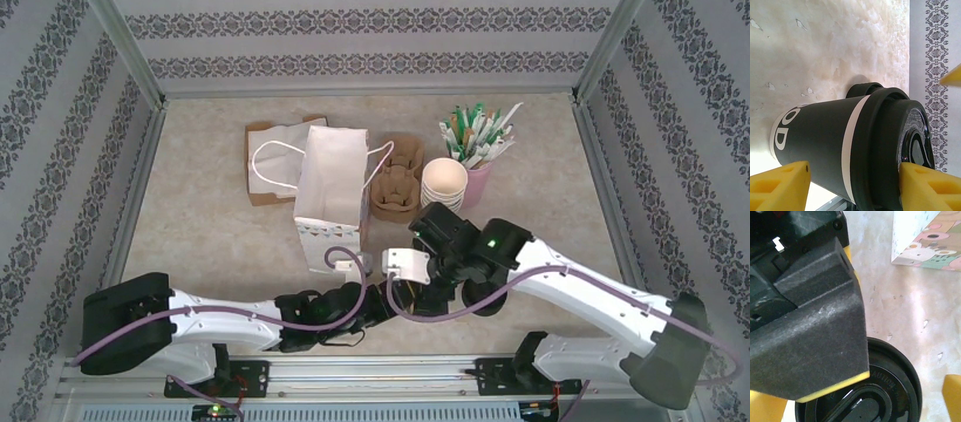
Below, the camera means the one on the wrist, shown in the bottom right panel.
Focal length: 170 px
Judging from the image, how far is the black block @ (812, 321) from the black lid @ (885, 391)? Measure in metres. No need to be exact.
The black block @ (812, 321) and the black lid @ (885, 391) are 0.09 m apart.

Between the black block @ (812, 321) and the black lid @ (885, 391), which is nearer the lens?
When the black lid @ (885, 391) and the black block @ (812, 321) are compared by distance to the camera, the closer is the black block.

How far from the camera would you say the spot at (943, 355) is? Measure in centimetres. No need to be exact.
The spot at (943, 355) appears at a camera distance of 23 cm.

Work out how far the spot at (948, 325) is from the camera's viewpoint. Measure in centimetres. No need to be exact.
The distance from the camera to the spot at (948, 325) is 23 cm.

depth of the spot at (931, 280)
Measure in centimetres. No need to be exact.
The range from the camera to the spot at (931, 280) is 23 cm.

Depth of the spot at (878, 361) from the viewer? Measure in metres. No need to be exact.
From the lens, the spot at (878, 361) is about 0.12 m away.

